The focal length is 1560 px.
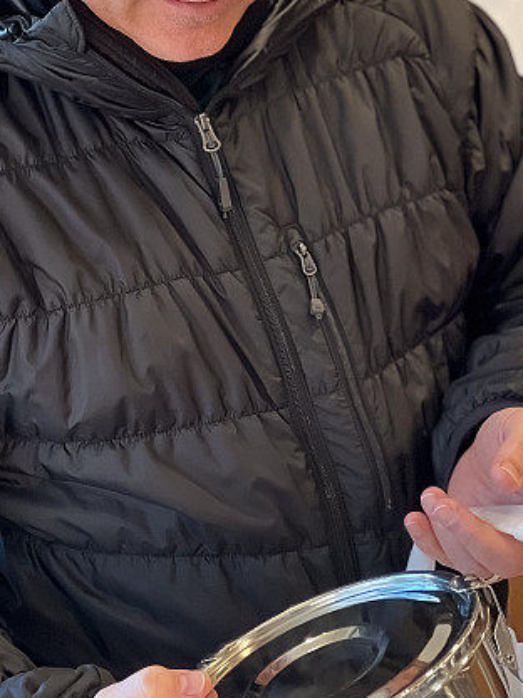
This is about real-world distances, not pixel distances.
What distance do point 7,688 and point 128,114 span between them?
390 millimetres

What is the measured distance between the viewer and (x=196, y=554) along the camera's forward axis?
112 cm

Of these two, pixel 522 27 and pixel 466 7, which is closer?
pixel 466 7

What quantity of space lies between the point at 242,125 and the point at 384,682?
0.44 metres

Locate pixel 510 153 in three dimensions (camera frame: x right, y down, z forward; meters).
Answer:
(0.20, -0.16, 1.25)

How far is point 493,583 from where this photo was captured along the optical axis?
43.4 inches

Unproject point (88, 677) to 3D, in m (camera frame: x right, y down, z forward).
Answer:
(-0.10, 0.20, 0.95)

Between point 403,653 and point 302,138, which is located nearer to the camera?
point 403,653

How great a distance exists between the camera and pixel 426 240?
118cm

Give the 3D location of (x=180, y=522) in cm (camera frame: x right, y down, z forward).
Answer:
(-6, 12, 110)

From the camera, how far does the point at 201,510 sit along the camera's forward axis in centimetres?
109

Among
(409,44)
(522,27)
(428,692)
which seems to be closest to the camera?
(428,692)

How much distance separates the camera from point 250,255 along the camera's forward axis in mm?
1095

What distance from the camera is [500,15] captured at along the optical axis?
247 cm

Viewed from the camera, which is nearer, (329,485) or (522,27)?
(329,485)

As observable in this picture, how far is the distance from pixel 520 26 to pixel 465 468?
1508 millimetres

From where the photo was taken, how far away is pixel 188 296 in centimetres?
109

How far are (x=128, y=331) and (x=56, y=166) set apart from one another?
4.9 inches

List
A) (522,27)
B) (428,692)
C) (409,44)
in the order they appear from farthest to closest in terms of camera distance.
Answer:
(522,27), (409,44), (428,692)

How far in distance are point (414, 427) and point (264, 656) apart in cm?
26

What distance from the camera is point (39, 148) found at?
1.08 metres

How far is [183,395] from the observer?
1.08 meters

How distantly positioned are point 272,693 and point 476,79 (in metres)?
0.56
